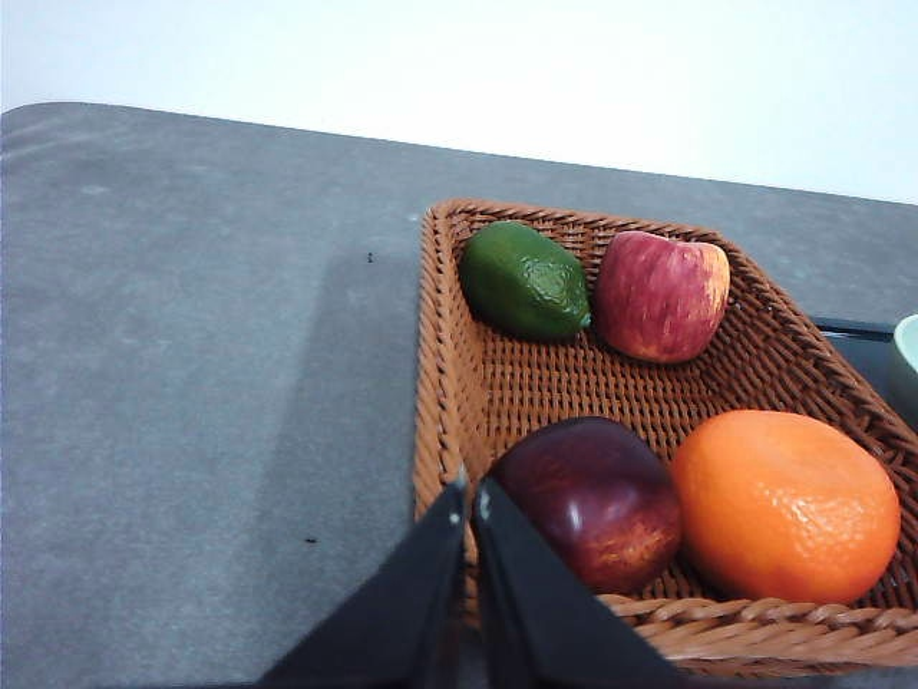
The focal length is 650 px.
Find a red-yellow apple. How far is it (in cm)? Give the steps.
Location: (661, 290)
Edge pixels: (596, 287), (723, 309)
Span in pixels = √((723 - 596)² + (309 - 287)²) = 129 px
Real span ≈ 6.7 cm
Distance from the camera = focal length · real span / span in pixels = 650 · 6.7 / 129 = 33.8 cm
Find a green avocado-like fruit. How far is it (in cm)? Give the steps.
Location: (524, 283)
Edge pixels: (463, 252), (588, 314)
Span in pixels = √((588 - 463)² + (314 - 252)²) = 140 px
Real span ≈ 7.9 cm
Distance from the camera = focal length · real span / span in pixels = 650 · 7.9 / 140 = 36.7 cm
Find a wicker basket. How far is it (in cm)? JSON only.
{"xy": [492, 386], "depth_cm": 33.6}
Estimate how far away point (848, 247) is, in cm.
62.3
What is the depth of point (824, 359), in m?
0.307
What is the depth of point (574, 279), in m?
0.358
